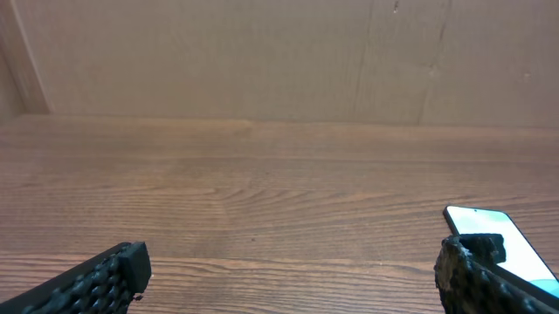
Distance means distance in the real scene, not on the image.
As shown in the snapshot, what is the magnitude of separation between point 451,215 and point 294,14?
425mm

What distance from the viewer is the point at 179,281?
0.911 feet

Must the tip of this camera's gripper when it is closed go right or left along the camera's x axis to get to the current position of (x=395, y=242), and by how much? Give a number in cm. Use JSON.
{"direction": "right", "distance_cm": 13.4}

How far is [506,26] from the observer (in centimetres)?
53.0

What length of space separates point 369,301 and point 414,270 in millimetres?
66

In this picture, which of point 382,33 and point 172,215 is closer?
point 172,215

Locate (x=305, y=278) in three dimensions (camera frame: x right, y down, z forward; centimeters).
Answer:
(2.5, 12.1, 28.3)

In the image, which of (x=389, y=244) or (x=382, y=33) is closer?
(x=389, y=244)

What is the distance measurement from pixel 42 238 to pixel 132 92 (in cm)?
36.6

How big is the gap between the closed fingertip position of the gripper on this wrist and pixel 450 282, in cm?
5.4

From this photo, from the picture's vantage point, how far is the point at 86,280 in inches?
2.59

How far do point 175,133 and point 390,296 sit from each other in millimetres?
461

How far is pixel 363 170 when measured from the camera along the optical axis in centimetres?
45.7

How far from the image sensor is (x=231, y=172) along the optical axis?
0.44 meters

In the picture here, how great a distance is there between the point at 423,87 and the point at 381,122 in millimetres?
108

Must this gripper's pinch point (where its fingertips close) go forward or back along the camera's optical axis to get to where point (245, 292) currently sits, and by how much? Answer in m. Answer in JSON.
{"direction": "forward", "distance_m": 0.174}

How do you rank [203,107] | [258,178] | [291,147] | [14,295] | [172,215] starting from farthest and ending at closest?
1. [203,107]
2. [291,147]
3. [258,178]
4. [172,215]
5. [14,295]

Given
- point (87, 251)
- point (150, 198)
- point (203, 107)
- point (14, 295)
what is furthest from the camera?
point (203, 107)

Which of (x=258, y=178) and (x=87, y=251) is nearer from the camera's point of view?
(x=87, y=251)

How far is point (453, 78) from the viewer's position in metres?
0.58

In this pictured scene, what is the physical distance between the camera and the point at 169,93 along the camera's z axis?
1.971 ft

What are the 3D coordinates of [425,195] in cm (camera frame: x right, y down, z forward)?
(20.8, 5.4, 40.4)

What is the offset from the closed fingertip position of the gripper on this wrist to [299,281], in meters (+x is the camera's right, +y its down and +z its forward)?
(0.019, 0.089, 0.185)

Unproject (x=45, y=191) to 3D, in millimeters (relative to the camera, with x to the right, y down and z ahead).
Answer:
(-329, 47, 394)

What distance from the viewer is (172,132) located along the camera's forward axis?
1.850ft

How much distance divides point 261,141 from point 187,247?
264 mm

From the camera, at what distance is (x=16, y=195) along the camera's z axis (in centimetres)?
38.3
